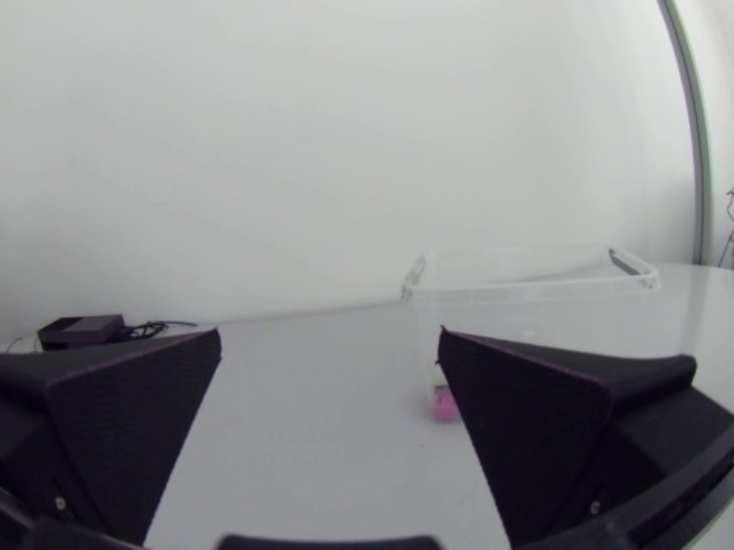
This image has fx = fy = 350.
Range to the white table at (314,420) in inches?
16.2 inches
Find a flat black box. Give the pixel, then the depth in inches.
(80,332), 23.1 inches
Order the point at (607,193) and the point at (505,442) by distance to the camera: which is closest?
the point at (505,442)
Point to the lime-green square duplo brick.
no lime-green square duplo brick in view
How far off is the point at (373,474) from whoever took this picture in inches?
12.4 inches
Locate a small pink brick and estimate the distance from the camera (inches).
(442,401), 15.1 inches
